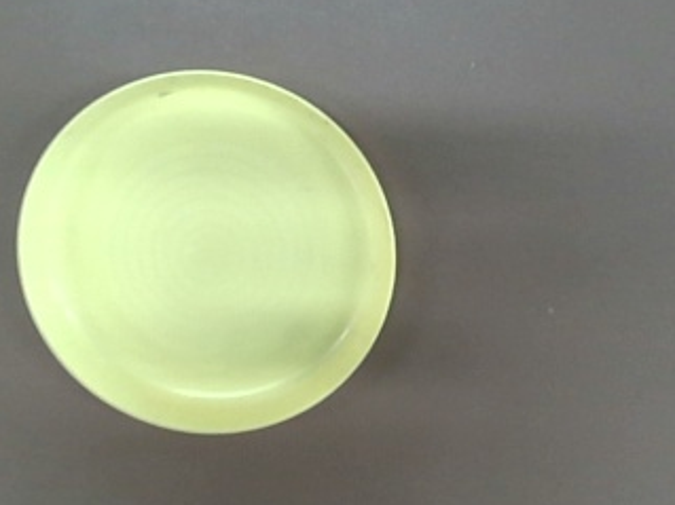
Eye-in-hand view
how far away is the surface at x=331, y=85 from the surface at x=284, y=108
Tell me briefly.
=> That's roughly 26 millimetres.
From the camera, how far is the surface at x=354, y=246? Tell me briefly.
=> 413 millimetres, roughly.
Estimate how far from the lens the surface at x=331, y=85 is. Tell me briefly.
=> About 400 millimetres.
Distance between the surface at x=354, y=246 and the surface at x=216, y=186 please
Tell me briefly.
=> Roughly 74 millimetres.
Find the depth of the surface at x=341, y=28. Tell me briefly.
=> Approximately 394 millimetres.
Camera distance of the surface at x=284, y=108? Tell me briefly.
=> The depth is 394 millimetres.
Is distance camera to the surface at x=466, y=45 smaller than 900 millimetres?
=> Yes
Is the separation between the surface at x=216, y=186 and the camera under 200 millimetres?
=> No
